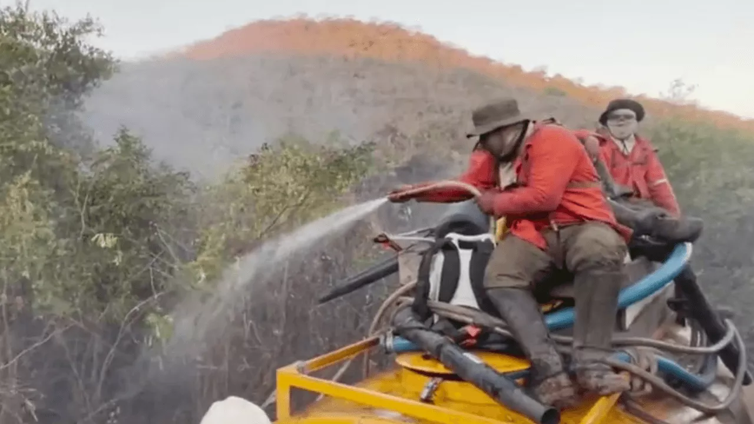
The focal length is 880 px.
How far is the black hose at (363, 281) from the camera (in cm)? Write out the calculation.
Endpoints: (318, 300), (398, 263)
Physical size ≈ 25.9 cm
Apparent size = sqrt((398 - 318)^2 + (300 - 263)^2) = 88 px
Depth = focal length * physical size / apparent size = 880 * 25.9 / 88 = 259.0 cm
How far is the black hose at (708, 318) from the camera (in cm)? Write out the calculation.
Endpoints: (679, 275), (750, 384)
Physical size ≈ 36.1 cm
Apparent size = sqrt((750 - 679)^2 + (384 - 275)^2) = 130 px
Depth = focal length * physical size / apparent size = 880 * 36.1 / 130 = 244.4 cm
